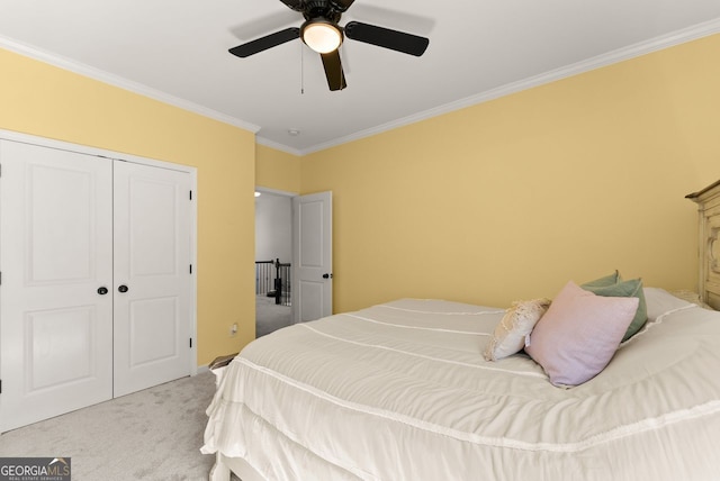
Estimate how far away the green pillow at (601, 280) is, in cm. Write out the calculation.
Opposite edges: (583, 288), (619, 273)
Physical size ≈ 22.3 cm
Apparent size = √((619 − 583)² + (288 − 273)²) = 39 px
Focal length ≈ 320 px
Depth = focal length × physical size / apparent size = 320 × 22.3 / 39 = 183.0 cm
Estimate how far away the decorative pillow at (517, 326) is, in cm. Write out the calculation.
Opposite edges: (532, 299), (495, 361)
Physical size ≈ 32.5 cm
Apparent size = √((532 − 495)² + (361 − 299)²) = 72 px
Depth = focal length × physical size / apparent size = 320 × 32.5 / 72 = 144.4 cm
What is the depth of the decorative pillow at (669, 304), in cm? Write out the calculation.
Opposite edges: (646, 304), (696, 305)
Physical size ≈ 23.9 cm
Apparent size = √((696 − 646)² + (305 − 304)²) = 50 px
Depth = focal length × physical size / apparent size = 320 × 23.9 / 50 = 153.0 cm
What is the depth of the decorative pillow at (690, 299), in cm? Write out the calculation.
Opposite edges: (671, 293), (712, 308)
Physical size ≈ 24.9 cm
Apparent size = √((712 − 671)² + (308 − 293)²) = 44 px
Depth = focal length × physical size / apparent size = 320 × 24.9 / 44 = 181.1 cm
